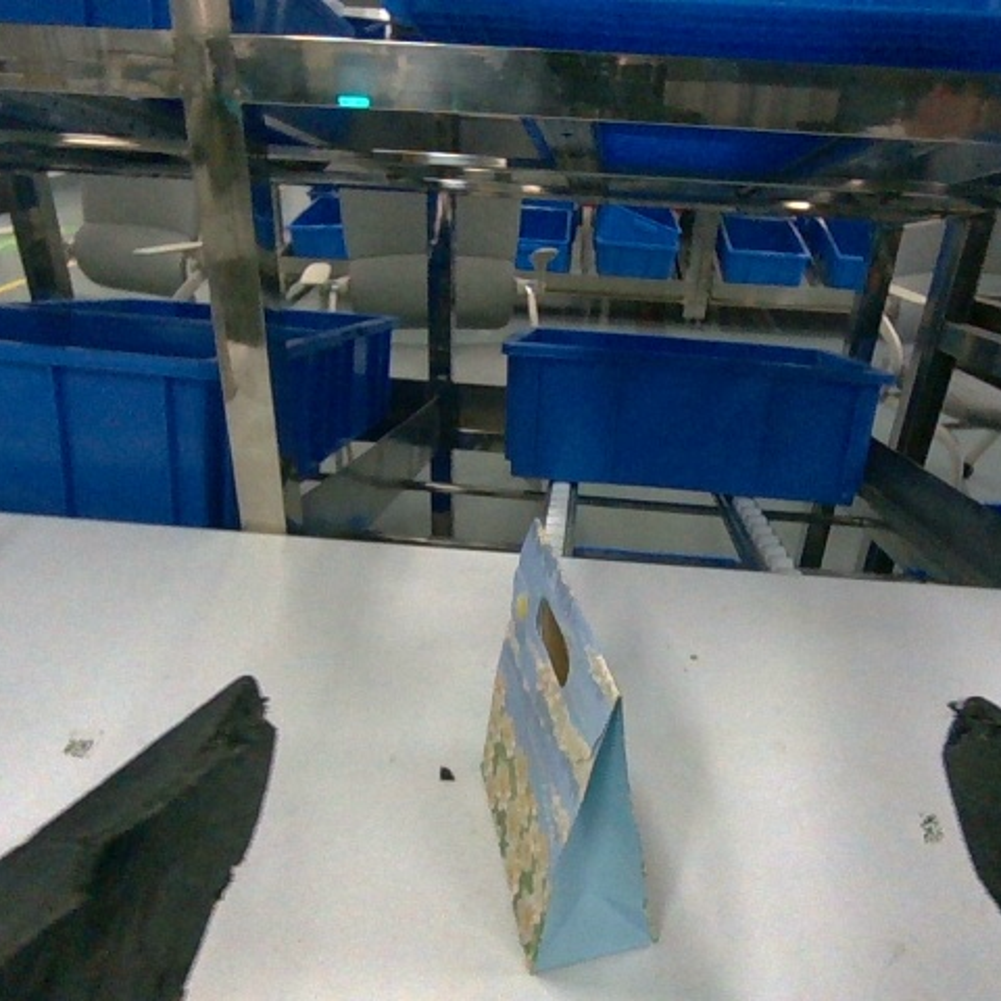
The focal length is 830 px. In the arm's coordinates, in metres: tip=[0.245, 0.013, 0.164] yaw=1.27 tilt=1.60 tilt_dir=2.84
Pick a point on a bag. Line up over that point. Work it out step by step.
Bag: at (555, 766)
Where the gripper would land: below the image
Gap right in the image ≈ 0.000 m
Gap up in the image ≈ 0.174 m
Image right, in the arm's axes = (cos(yaw), sin(yaw)) = (cos(1.27), sin(1.27)) = (0.296, 0.955)
Image up, in the arm's axes = (-sin(yaw), cos(yaw)) = (-0.955, 0.296)
Move = gap right × image right + gap up × image up = 0.000 × (0.296, 0.955) + 0.174 × (-0.955, 0.296) = (-0.166, 0.052) m
Target = tip + move = (0.245, 0.013) + (-0.166, 0.052) = (0.079, 0.065) m
Length of the move = √((-0.166)² + 0.052²) = 0.174 m
Lined up before the move (within 0.02 m)? 0.174 ≥ 0.02, so no
